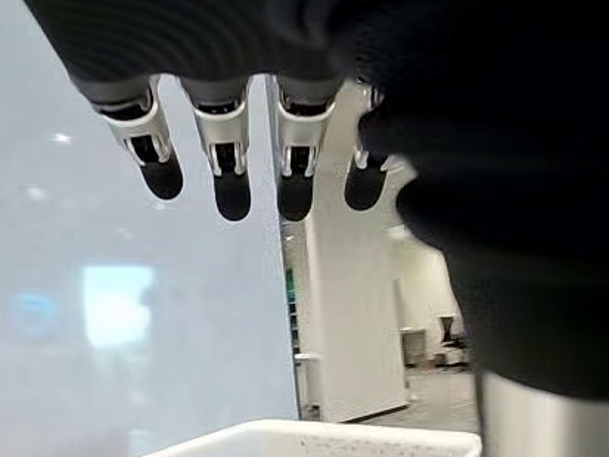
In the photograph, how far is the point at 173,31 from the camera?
66 millimetres

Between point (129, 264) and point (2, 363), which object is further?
point (129, 264)

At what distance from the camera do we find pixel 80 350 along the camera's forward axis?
0.595 meters

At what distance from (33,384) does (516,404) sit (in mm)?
633

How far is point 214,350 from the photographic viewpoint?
72.0 cm

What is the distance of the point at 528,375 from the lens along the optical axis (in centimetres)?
6.5

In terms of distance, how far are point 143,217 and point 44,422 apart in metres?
0.319

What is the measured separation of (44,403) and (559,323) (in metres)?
0.646

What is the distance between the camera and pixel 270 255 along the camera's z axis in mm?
842

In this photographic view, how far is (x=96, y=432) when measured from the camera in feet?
1.891

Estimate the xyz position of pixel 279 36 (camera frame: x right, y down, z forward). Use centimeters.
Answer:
(-0.3, -2.5, 6.5)

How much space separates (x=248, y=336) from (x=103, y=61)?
0.727m

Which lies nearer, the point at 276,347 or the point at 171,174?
the point at 171,174

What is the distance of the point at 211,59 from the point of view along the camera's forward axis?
0.071 meters

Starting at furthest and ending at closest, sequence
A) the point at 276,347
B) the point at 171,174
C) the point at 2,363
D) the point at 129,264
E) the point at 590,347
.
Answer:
the point at 276,347, the point at 129,264, the point at 2,363, the point at 171,174, the point at 590,347

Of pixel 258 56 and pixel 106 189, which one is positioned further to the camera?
pixel 106 189

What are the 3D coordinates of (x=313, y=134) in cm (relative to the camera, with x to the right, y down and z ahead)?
(0.2, -2.8, 14.6)

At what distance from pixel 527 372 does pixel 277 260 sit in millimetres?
790

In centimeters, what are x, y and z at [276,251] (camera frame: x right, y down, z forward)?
(-5.2, 4.3, 85.2)

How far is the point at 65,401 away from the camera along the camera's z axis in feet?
1.856

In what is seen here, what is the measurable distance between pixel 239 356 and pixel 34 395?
30.8 centimetres

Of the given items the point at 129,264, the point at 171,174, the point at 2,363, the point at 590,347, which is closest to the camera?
the point at 590,347

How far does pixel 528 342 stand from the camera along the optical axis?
0.203 feet
